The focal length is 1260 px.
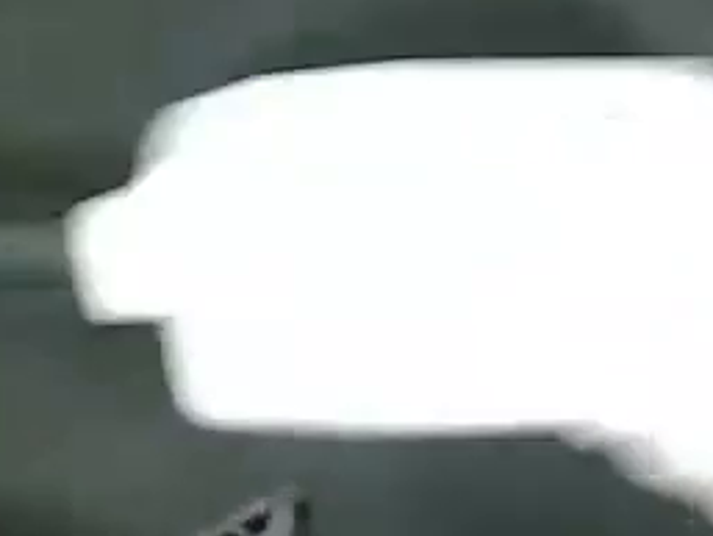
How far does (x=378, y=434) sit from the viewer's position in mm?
138

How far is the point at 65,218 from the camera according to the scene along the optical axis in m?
0.129

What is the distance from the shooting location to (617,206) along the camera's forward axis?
0.118m

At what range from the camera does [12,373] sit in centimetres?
13.1

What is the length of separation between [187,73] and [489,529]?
60mm

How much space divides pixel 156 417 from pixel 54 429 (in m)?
0.011

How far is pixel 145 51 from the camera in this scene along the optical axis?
4.82 inches

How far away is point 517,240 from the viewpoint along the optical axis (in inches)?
4.68

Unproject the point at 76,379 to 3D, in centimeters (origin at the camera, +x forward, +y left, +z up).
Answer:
(13.2, 2.9, -1.2)

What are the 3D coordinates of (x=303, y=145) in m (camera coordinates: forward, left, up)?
(0.121, 0.005, 0.012)

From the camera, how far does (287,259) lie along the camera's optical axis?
0.402 ft

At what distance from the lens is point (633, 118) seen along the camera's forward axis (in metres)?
0.120

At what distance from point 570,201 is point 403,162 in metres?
0.016

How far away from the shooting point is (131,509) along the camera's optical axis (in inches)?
5.37

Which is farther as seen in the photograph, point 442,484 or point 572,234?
point 442,484

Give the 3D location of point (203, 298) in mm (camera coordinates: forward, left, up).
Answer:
(125, 15, -3)

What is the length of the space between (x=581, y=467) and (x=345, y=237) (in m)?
0.041

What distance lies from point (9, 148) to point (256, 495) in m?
0.045
